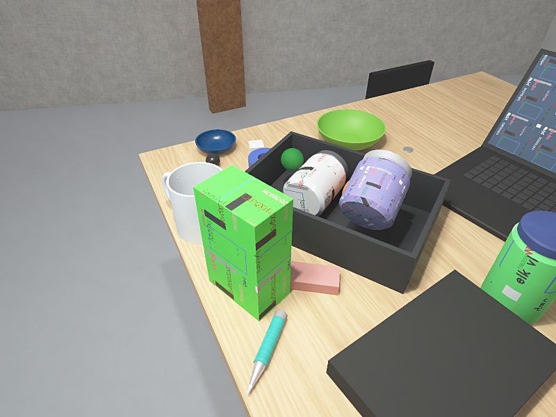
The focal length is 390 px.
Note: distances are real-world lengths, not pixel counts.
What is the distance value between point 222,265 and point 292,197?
19.6cm

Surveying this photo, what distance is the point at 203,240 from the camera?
51.3cm

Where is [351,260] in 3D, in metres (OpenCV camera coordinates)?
(0.107, 0.076, 0.572)

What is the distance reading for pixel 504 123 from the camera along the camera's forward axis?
2.642 ft

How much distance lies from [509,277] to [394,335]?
162 millimetres

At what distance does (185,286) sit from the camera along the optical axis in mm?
1661

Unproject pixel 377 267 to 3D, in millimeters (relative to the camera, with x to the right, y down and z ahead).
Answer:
(140, 83, 552)

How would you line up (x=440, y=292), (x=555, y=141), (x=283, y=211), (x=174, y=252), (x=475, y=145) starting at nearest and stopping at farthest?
(x=283, y=211), (x=440, y=292), (x=555, y=141), (x=475, y=145), (x=174, y=252)

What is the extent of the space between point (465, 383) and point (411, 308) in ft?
0.339

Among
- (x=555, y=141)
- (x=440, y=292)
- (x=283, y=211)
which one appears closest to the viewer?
(x=283, y=211)

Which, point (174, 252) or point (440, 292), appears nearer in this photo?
point (440, 292)

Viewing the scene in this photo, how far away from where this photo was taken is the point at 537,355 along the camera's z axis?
452 mm

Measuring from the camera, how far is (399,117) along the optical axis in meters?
0.955

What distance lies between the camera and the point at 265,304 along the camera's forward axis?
0.511 meters

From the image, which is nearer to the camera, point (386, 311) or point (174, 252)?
point (386, 311)

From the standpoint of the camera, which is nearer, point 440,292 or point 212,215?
point 212,215

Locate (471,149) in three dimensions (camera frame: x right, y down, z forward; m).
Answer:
(0.418, -0.127, 0.844)

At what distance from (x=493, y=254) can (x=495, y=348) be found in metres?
0.199

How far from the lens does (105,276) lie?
1699 millimetres

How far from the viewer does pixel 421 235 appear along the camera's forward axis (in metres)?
0.539

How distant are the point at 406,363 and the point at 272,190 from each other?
0.818 feet

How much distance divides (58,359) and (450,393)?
1.435m

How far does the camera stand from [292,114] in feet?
9.314
